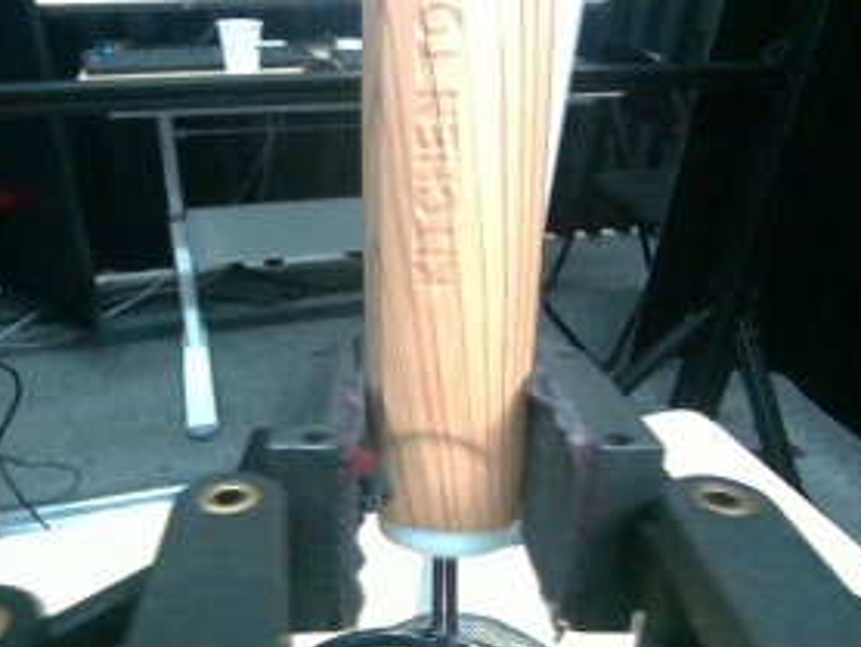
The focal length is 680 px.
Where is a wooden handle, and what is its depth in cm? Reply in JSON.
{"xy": [459, 54], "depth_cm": 8.2}
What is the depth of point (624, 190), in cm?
172.9
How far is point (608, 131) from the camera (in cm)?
203.9
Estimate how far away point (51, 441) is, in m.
1.47
